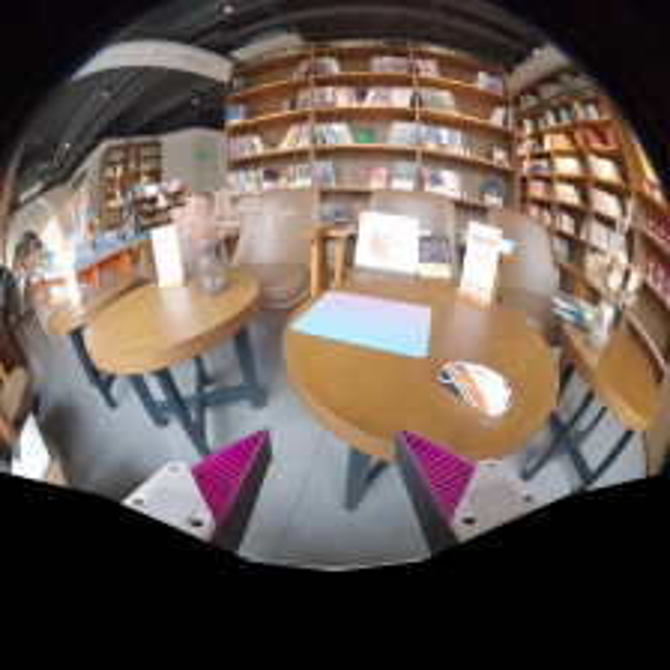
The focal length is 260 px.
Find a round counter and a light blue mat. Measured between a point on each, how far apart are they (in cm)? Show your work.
Round counter: pixel (360, 384), depth ≈ 38.2 cm
Light blue mat: pixel (366, 324), depth ≈ 52.9 cm
Gap across the image ≈ 9.7 cm
Depth gap = 52.9 - 38.2 = 14.7 cm
Total distance = √(gap across the image² + depth gap²) = √(9.7² + 14.7²) = 17.6 cm
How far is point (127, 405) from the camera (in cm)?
93.3
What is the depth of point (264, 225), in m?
1.298
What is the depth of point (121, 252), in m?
1.955
